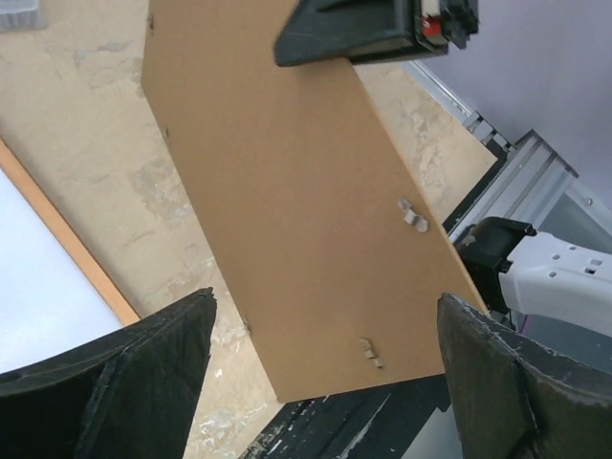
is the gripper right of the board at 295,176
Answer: Yes.
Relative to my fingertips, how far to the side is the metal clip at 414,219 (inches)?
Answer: Right by 1.6 inches.
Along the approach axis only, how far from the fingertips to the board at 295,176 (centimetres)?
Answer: 12.7 centimetres.
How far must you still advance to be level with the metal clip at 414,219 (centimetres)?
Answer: 5.8 centimetres.
